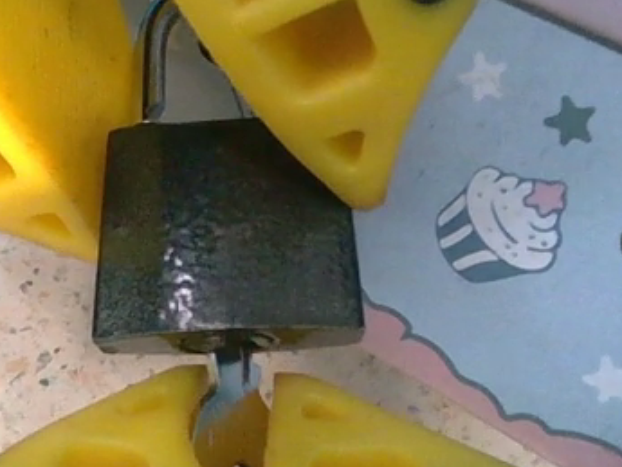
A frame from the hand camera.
Trimming the picture strip by strip from its bottom, does the key @ (229, 377) survive longer than the padlock @ (226, 244)?
[A] no
[B] yes
A
If you crop this photo a little at a time from the bottom edge, which of the key @ (229, 377) or the padlock @ (226, 244) gets cut off first?
[A] the key
[B] the padlock
A
